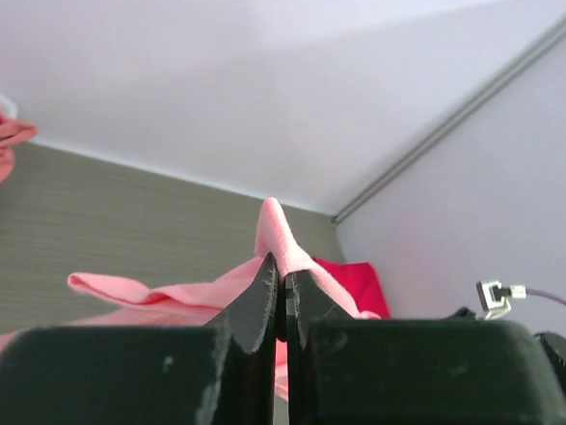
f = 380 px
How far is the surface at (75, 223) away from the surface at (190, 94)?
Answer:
333 mm
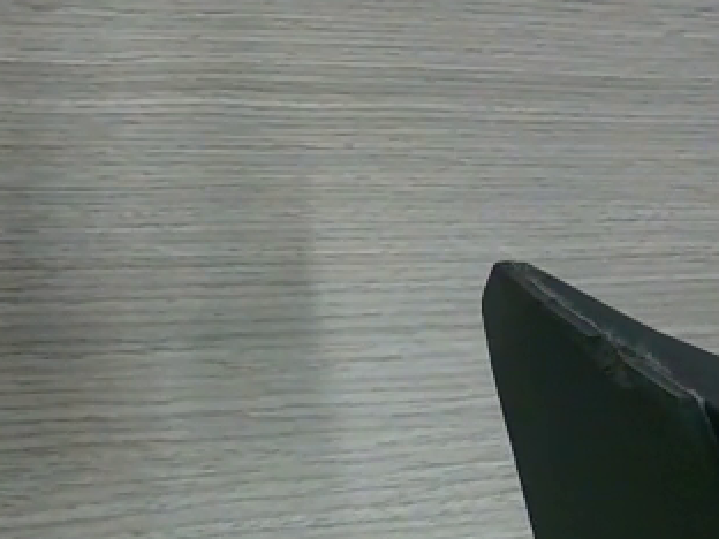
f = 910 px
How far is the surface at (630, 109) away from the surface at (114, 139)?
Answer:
152 mm
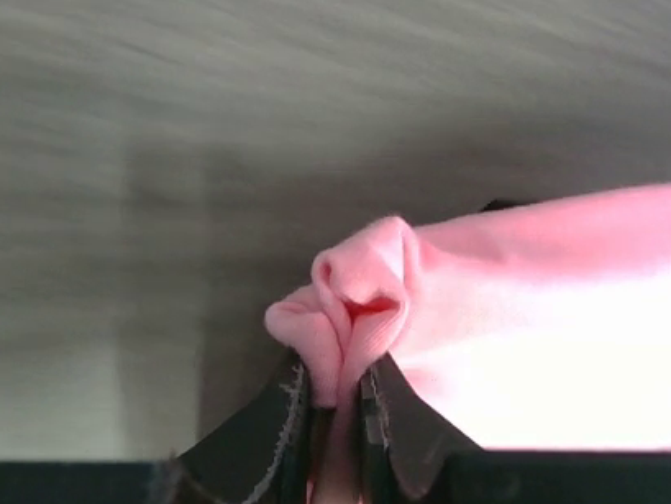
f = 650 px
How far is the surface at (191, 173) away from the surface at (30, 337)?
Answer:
53 mm
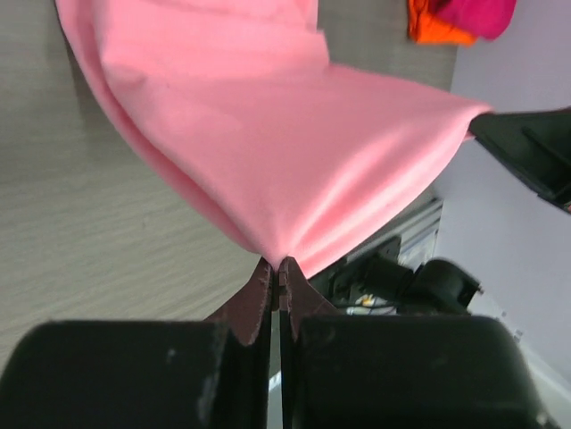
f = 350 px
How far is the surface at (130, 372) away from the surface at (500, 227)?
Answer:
792 mm
